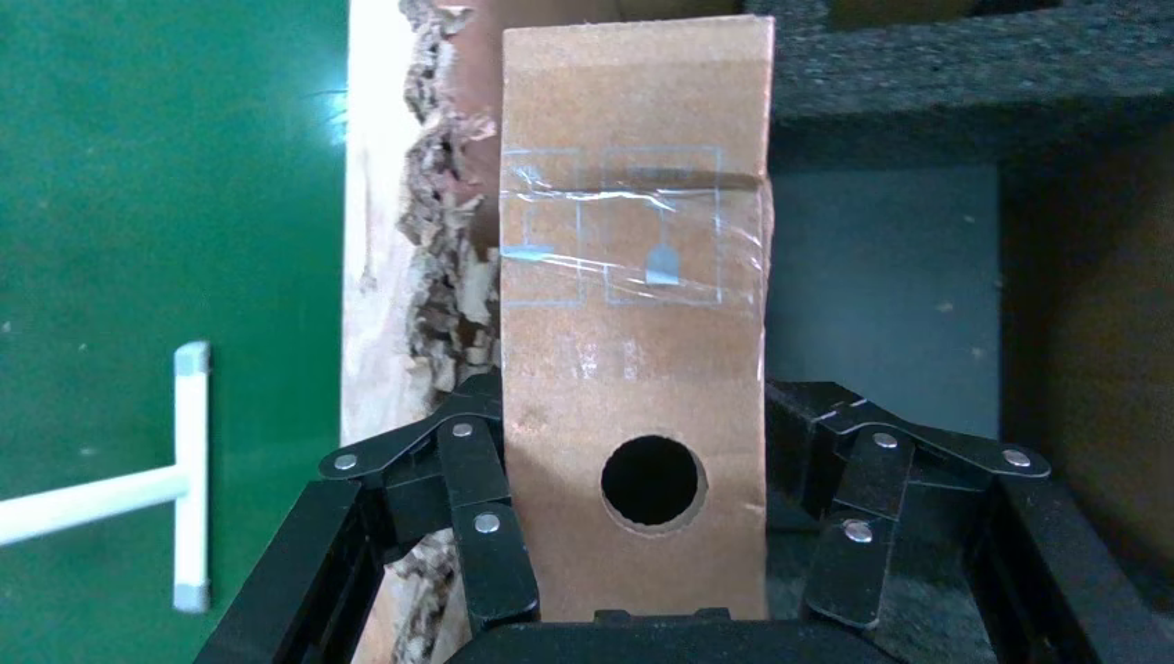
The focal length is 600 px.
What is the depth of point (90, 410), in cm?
42.7
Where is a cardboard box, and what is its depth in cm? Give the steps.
Location: (637, 220)
Endpoints: (502, 317), (762, 319)
Apparent span = √((762 - 502)² + (319 - 317)²) = 260 px
Physical span ≈ 5.3 cm
Depth = focal length × physical span / apparent span = 600 × 5.3 / 260 = 12.2 cm
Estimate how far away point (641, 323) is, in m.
0.122
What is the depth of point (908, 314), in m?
0.303
